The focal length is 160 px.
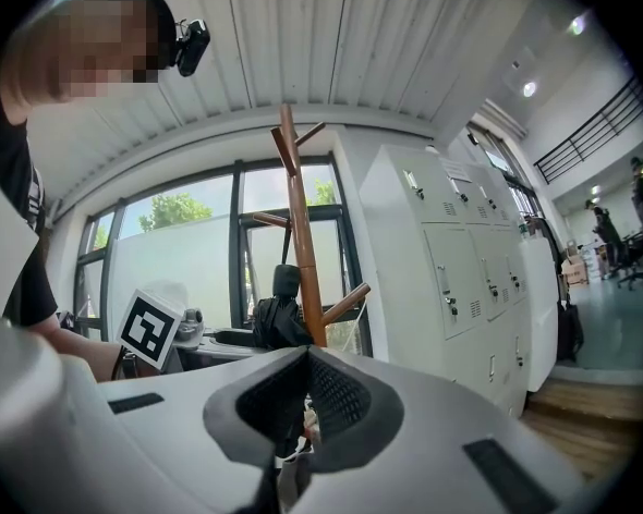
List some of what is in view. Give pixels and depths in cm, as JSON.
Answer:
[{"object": "pole", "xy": [303, 257], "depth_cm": 26.8}, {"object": "umbrella", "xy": [280, 316], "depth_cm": 20.1}]

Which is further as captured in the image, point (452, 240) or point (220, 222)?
point (220, 222)

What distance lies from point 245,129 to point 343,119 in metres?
0.891

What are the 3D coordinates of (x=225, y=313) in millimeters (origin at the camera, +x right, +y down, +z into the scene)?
(-701, 407, 1046)

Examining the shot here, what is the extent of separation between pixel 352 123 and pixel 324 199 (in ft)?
2.674

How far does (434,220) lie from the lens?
60.2cm

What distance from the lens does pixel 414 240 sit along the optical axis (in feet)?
1.979

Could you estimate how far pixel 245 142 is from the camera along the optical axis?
120.7 cm

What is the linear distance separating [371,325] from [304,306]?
0.990 metres

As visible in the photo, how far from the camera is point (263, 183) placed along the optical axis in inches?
55.87

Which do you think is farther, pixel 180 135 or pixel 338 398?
pixel 180 135

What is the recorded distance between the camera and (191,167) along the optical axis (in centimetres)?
124.0

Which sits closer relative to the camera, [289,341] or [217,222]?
[289,341]

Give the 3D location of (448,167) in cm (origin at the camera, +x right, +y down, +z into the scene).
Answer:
(69.3, -49.2, 71.9)

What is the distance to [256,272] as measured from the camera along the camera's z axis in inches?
49.40

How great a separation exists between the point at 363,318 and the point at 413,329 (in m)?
0.544

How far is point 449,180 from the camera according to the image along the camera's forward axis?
2.254 feet

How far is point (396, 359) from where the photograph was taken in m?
0.755
